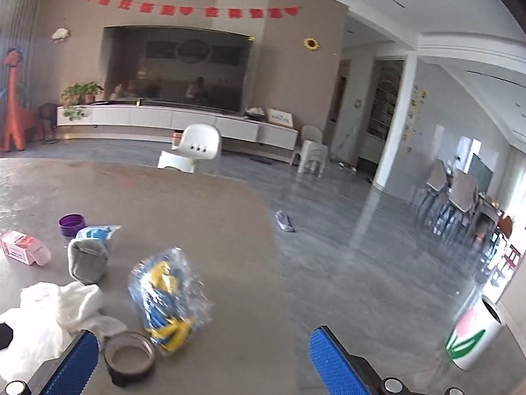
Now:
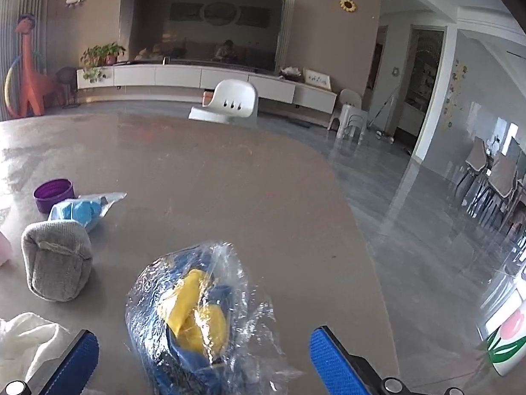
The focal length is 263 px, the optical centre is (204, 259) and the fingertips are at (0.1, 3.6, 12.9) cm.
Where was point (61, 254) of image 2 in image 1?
[93, 255]
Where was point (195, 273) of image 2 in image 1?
[163, 262]
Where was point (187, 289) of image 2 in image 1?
[159, 268]
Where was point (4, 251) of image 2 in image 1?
[46, 256]
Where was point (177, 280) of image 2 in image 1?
[157, 264]
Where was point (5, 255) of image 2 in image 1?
[46, 259]
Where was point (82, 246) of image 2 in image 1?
[104, 251]
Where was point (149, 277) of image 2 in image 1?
[140, 266]
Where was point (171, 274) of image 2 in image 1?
[154, 262]
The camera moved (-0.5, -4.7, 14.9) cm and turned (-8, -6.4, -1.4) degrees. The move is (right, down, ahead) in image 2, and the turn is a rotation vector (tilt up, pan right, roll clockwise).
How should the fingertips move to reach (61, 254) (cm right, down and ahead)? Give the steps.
In image 1: (93, 255)
Lens distortion: significant, but it mostly cancels in the depth
Without the rotation = (93, 255) rotated by (8, 6.4, 1.4) degrees = (126, 217)
Disparity in x = 126 - 61 = 65 px
Pixels from centre = 126 - 204 = -78 px
Depth = (focal length · move right - pixels from centre · move ahead) / disparity = (263 · (-0.5) - (-78) · 14.9) / 65 = (-131.5 - (-1162.2)) / 65 = 1030.7 / 65 = 15.9 cm
Right of the camera ≈ -9.8 cm
Down from the camera ≈ -0.4 cm
From the fingertips = (right, down, depth) - fingertips = (-9.8, -0.4, 15.9) - (0.1, 3.6, 12.9) = (-9.9, -4.0, 3.0) cm
If I closed now, would that point be between the fingertips? no
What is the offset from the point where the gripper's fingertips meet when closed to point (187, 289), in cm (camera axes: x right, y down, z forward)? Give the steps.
In image 1: (159, 268)
Lens distortion: small
Without the rotation = (159, 268) rotated by (8, 6.4, 1.4) degrees = (189, 231)
Disparity in y = 231 - 289 = -58 px
Pixels from centre = 231 - 259 = -28 px
Depth = (focal length · move down - pixels from centre · move ahead) / disparity = (263 · (-4.7) - (-28) · 14.9) / (-58) = (-1236.1 - (-417.2)) / (-58) = -818.9 / (-58) = 14.1 cm
Right of the camera = (x - centre x) · depth / focal length = (187 - 204) · 14.1 / 263 = -0.9 cm
Down from the camera = (y - centre y) · depth / focal length = (289 - 259) · 14.1 / 263 = 1.6 cm
From the fingertips = (right, down, depth) - fingertips = (-0.9, 1.6, 14.1) - (0.1, 3.6, 12.9) = (-1.0, -2.0, 1.2) cm
If I closed now, would that point be between the fingertips? no
